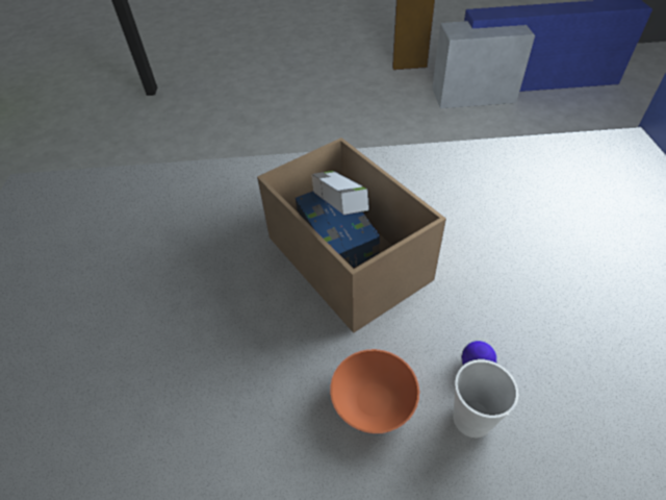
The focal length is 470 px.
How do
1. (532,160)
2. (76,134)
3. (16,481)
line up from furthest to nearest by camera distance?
(76,134) > (532,160) > (16,481)

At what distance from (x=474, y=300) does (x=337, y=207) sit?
1.062 feet

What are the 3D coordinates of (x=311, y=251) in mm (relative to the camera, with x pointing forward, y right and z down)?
(833, -38, 3)

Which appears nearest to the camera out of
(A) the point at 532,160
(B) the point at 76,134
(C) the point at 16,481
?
(C) the point at 16,481

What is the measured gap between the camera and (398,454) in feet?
2.33

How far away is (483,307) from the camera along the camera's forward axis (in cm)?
87.8

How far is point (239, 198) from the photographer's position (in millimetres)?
1109

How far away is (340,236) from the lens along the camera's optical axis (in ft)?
2.86

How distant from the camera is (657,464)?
685 millimetres

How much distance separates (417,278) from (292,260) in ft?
0.83

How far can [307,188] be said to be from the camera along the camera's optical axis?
38.79 inches

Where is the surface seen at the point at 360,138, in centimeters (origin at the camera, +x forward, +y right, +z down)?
(230.3, 13.5, -54.7)

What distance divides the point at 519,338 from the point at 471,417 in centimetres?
23.7

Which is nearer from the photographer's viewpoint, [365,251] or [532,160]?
[365,251]

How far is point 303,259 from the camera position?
894 millimetres

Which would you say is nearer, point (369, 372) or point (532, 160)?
point (369, 372)

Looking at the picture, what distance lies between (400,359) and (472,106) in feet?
6.61

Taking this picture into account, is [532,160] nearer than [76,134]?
Yes

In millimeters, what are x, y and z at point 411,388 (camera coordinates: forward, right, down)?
(748, 125, 219)

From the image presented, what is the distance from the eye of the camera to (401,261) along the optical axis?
0.80 meters

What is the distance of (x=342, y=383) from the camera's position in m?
0.77

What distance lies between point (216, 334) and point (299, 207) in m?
0.29

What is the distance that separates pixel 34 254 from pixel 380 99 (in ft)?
6.37
